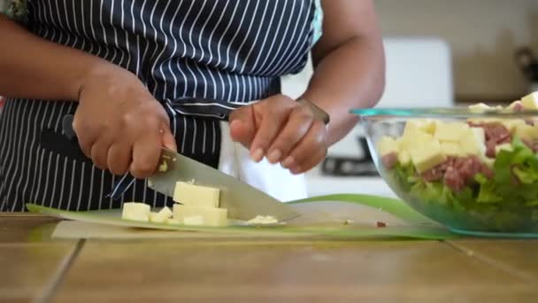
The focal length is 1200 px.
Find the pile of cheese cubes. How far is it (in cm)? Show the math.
Location: (183, 208)
Edge pixels: (122, 213), (226, 209)
Size in the image = √((226 - 122)² + (213 - 209)²) = 104 px
Actual size ≈ 11.6 cm
Distance from the camera = focal length · actual size / size in the image = 1200 · 11.6 / 104 = 133.8 cm
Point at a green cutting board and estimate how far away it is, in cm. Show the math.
Location: (306, 226)
Edge pixels: (34, 212), (451, 233)
Size in the image = √((451 - 34)² + (233 - 212)²) = 418 px
Actual size ≈ 46.5 cm
Distance from the camera = focal length · actual size / size in the image = 1200 · 46.5 / 418 = 133.5 cm
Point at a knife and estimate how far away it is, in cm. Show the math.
Location: (209, 176)
Edge pixels: (62, 127), (294, 217)
Size in the image = √((294 - 62)² + (217 - 127)²) = 249 px
Actual size ≈ 28.8 cm
Distance from the camera = focal length · actual size / size in the image = 1200 · 28.8 / 249 = 138.8 cm
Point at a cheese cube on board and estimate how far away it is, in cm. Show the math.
Location: (202, 212)
Edge pixels: (173, 211), (226, 218)
Size in the image = √((226 - 173)² + (218 - 211)²) = 53 px
Actual size ≈ 5.9 cm
Distance from the camera = focal length · actual size / size in the image = 1200 · 5.9 / 53 = 133.6 cm
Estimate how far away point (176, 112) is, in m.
1.56
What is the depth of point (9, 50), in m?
1.53
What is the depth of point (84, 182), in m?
1.56
